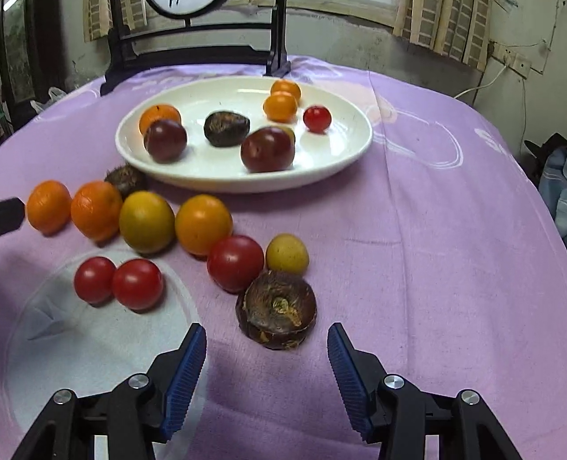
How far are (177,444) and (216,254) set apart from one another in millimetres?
104

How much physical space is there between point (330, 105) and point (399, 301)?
0.249 metres

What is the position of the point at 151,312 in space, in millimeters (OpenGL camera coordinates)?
(-77, -47, -141)

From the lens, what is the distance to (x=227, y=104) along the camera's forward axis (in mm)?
327

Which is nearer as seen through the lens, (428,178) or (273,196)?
(273,196)

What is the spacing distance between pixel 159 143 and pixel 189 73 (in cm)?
33.1

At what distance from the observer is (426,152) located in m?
0.281

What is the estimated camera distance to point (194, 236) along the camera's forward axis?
15.4 centimetres

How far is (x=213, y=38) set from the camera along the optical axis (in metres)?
0.905

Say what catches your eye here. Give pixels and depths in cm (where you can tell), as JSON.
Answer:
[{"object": "brown water chestnut", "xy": [275, 309]}, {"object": "clear round lid", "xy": [97, 348]}, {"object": "red tomato", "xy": [234, 263], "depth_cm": 14.3}, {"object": "white oval plate", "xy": [346, 153]}]

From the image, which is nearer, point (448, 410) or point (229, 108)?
point (448, 410)

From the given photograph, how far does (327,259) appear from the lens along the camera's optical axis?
0.177m

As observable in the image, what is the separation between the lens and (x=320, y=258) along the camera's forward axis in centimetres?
17.7

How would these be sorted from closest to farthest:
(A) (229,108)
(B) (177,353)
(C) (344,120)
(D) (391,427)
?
(D) (391,427)
(B) (177,353)
(C) (344,120)
(A) (229,108)

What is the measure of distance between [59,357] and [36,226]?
0.117m

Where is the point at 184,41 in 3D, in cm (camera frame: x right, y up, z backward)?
(-40.4, 83.5, -92.3)

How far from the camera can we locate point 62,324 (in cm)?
12.5

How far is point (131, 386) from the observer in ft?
0.206
